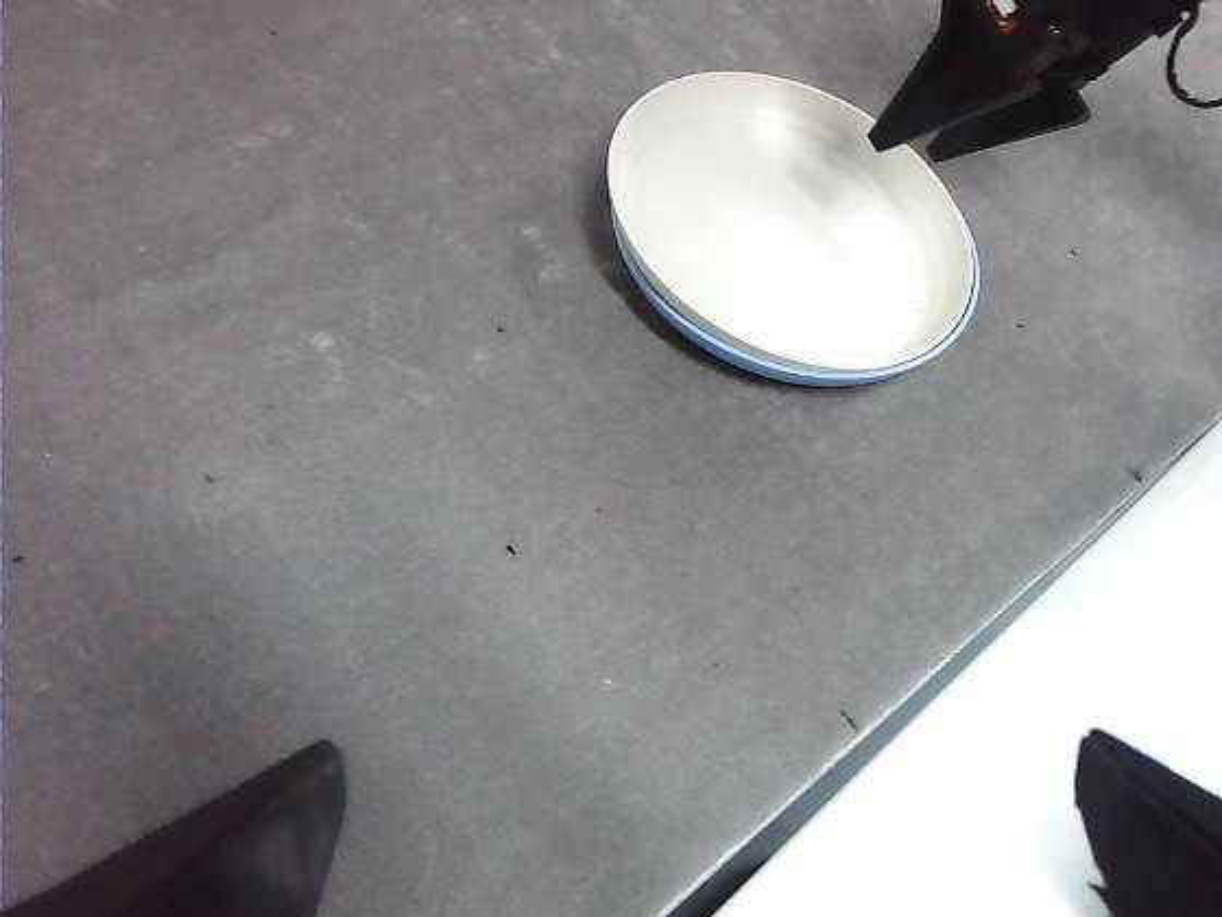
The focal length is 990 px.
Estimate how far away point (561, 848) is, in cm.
36.0
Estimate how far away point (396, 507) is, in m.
0.41
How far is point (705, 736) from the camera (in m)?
0.39
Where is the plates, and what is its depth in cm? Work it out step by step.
Pixel: (784, 219)
Edge pixels: (631, 107), (936, 355)
Apparent span = √((936 - 631)² + (355 - 107)²) = 393 px
Physical span ≈ 20.4 cm
Distance from the camera = focal length × physical span / apparent span = 990 × 20.4 / 393 = 51.4 cm
